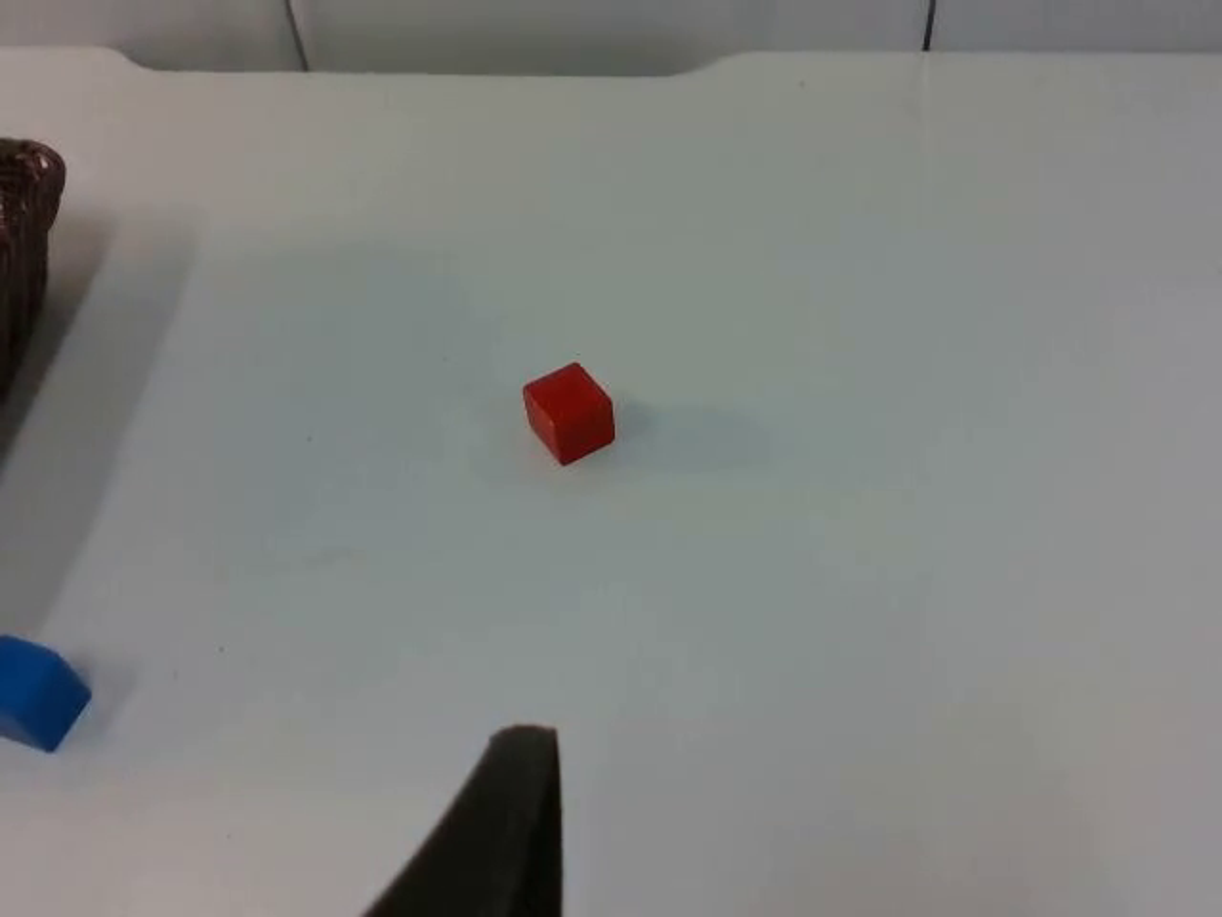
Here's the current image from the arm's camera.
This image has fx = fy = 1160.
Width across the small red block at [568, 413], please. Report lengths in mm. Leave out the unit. 38
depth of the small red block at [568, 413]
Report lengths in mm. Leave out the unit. 499
